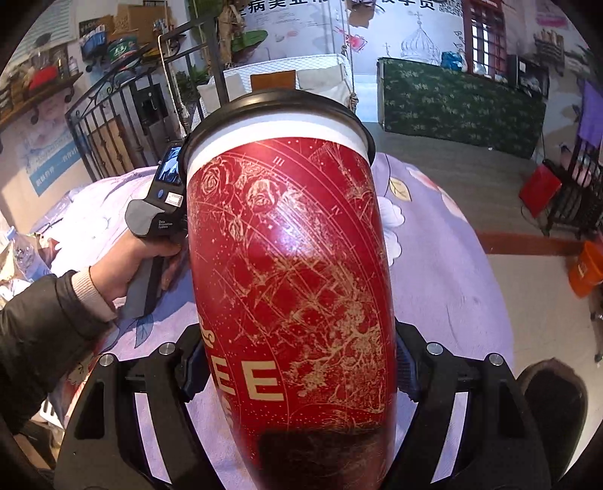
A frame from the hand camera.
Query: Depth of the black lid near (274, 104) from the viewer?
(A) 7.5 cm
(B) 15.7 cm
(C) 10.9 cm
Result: A
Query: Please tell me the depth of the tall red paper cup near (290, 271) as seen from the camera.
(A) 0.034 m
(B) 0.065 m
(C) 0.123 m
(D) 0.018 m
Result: B
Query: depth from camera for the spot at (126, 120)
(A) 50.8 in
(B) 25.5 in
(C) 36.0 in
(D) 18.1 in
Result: C
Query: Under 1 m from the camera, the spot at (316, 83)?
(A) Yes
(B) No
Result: B
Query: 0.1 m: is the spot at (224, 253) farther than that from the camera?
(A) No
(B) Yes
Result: A
